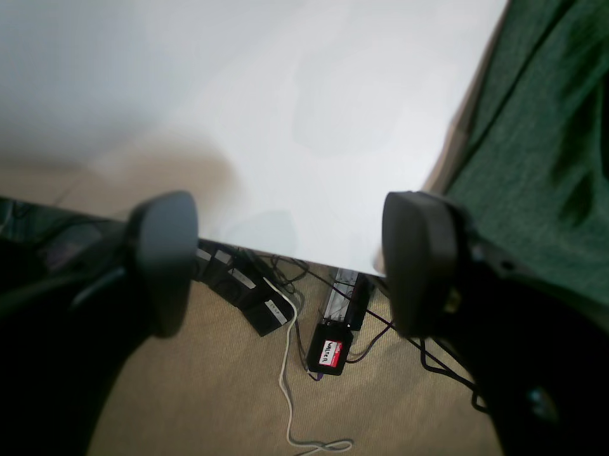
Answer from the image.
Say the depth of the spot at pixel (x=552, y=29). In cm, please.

16.9

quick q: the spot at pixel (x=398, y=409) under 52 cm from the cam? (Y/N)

N

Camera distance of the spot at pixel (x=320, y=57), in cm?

15.7

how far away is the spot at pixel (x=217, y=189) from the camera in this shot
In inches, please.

6.3

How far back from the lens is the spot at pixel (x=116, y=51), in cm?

14.4

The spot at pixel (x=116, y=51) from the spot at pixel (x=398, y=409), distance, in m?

1.278

